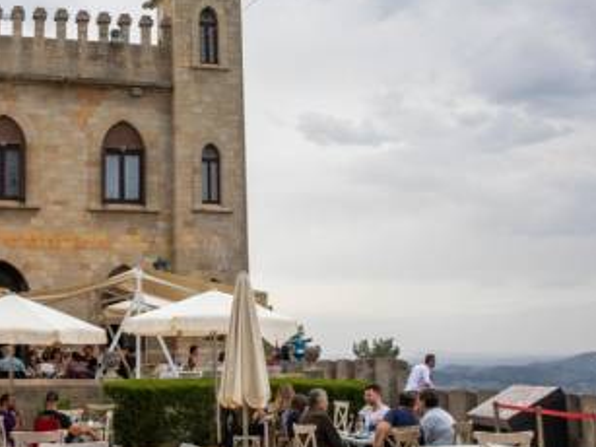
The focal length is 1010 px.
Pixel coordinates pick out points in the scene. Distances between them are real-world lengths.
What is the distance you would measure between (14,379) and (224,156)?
10.3 m

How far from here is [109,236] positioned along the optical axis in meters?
25.8

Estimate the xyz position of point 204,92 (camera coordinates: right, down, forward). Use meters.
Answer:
(-2.50, -3.52, 26.93)

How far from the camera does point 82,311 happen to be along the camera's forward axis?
81.8ft

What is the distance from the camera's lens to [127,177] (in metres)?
26.5

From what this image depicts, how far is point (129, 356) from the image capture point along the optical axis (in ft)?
77.5

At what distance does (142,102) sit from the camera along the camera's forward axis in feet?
87.6

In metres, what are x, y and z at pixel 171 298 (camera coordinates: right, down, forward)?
(-2.91, 1.72, 23.20)

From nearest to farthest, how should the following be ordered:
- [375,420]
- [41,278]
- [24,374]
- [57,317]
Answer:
[375,420]
[57,317]
[24,374]
[41,278]

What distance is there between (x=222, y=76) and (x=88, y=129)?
391 cm

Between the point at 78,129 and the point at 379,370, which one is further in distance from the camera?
the point at 78,129

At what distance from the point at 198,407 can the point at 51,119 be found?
11.2 metres

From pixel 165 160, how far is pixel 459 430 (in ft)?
42.9

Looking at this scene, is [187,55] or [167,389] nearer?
[167,389]

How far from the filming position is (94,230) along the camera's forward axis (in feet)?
84.3

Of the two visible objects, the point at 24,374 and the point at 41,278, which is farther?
the point at 41,278

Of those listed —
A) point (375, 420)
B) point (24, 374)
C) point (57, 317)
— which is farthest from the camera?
point (24, 374)

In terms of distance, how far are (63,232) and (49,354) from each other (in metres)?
3.14

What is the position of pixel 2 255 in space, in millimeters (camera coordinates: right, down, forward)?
(-7411, 819, 24755)

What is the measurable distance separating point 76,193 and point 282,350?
6.64m

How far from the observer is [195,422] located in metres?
17.3

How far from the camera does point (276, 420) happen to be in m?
16.6

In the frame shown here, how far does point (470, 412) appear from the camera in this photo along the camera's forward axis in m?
16.0
